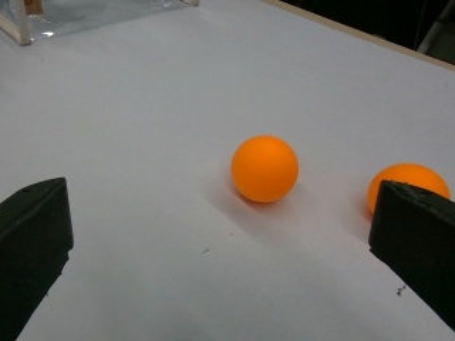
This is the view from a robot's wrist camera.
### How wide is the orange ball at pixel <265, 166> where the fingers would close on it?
3.7 cm

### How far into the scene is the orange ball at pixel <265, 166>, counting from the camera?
17.1 cm

